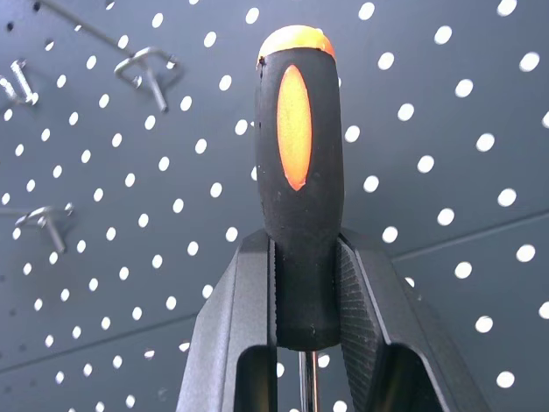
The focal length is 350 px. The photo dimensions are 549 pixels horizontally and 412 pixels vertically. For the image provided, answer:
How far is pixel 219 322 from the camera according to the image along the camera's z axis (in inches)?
2.49

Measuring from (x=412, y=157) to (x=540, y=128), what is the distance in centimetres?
4.8

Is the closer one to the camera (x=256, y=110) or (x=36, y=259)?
(x=256, y=110)

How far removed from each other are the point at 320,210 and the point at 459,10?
0.118 meters

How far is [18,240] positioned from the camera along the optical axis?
21.1 centimetres

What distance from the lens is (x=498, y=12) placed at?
13.5 centimetres

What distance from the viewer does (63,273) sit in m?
0.202

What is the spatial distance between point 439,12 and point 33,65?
22.1 cm

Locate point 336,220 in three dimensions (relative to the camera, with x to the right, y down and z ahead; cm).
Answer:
(1.5, 0.3, 8.5)

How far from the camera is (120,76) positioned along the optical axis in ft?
0.596

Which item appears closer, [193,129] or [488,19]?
[488,19]

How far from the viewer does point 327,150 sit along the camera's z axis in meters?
0.083

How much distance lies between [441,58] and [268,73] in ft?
0.311

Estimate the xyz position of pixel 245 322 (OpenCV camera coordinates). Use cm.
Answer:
(-0.5, 2.1, 6.2)

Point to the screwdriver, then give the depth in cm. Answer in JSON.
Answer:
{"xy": [297, 195], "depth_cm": 8.1}

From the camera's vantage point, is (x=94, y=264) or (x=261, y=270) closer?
(x=261, y=270)

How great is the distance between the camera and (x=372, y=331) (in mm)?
62

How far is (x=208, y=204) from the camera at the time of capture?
6.80 inches
